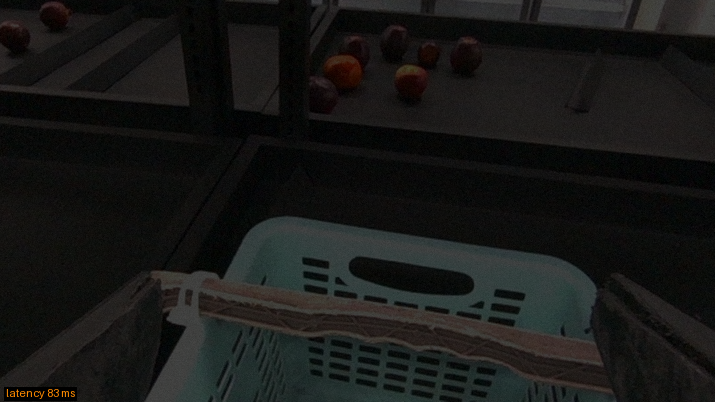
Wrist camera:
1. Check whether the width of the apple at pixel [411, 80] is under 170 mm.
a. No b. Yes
b
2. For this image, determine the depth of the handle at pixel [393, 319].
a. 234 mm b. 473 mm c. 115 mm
a
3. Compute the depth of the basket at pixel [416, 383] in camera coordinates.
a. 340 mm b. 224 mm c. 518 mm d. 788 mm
c
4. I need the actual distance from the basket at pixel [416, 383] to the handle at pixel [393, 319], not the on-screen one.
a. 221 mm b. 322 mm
b
